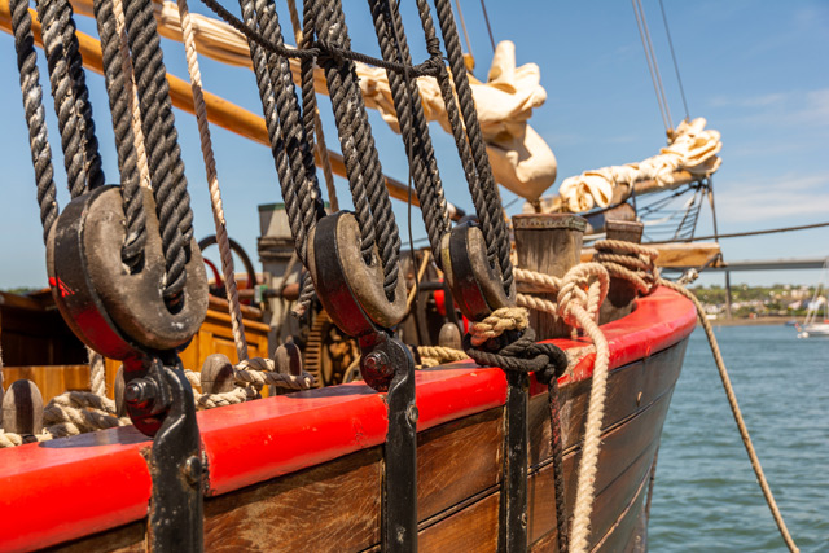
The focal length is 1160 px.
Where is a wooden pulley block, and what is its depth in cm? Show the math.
Pixel: (117, 288)
Edge pixels: (62, 213), (176, 347)
Span in pixels = sqrt((176 - 62)^2 + (347 - 213)^2) = 176 px
Real span: about 22.0 cm
Depth = focal length * real span / span in pixels = 1160 * 22.0 / 176 = 145.0 cm
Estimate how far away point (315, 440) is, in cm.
159.3
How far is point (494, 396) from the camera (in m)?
1.955
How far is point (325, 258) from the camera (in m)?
1.712
